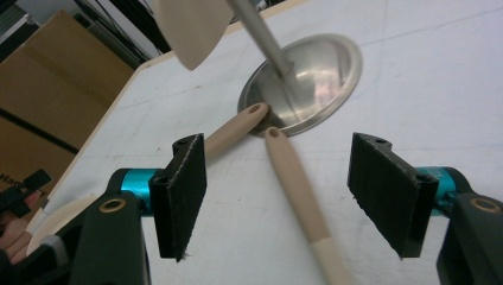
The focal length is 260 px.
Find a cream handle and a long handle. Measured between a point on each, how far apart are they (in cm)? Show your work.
Cream handle: pixel (244, 121), depth: about 26.0 cm
Long handle: pixel (285, 160), depth: about 21.2 cm
Offset in the image plane: about 5.0 cm
Depth offset = 26.0 - 21.2 = 4.8 cm
Distance = sqrt(offset in the image plane^2 + depth offset^2) = sqrt(5.0^2 + 4.8^2) = 6.9 cm
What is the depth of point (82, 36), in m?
1.772
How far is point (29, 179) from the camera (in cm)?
38.9
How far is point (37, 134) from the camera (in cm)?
159.3
